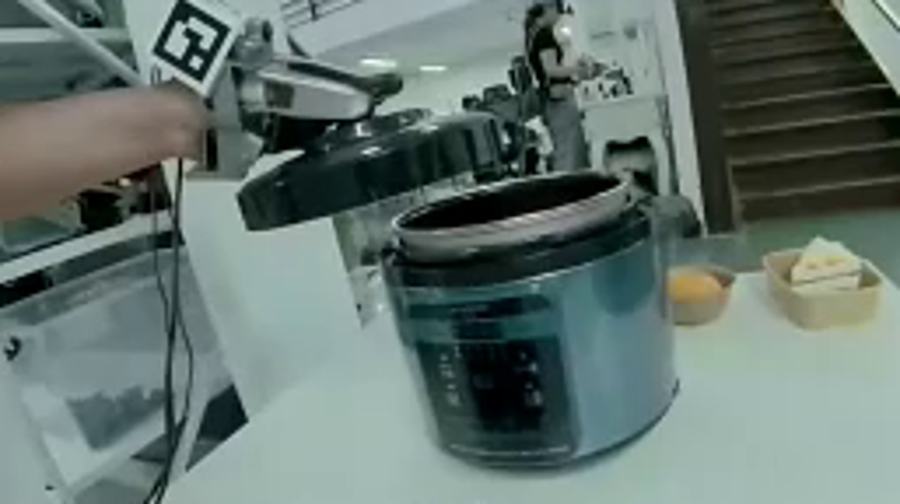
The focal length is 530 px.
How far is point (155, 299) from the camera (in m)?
1.059
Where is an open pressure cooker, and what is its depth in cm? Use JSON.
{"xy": [537, 316], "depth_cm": 36.1}
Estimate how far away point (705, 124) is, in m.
2.464
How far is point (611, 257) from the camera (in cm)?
37.4
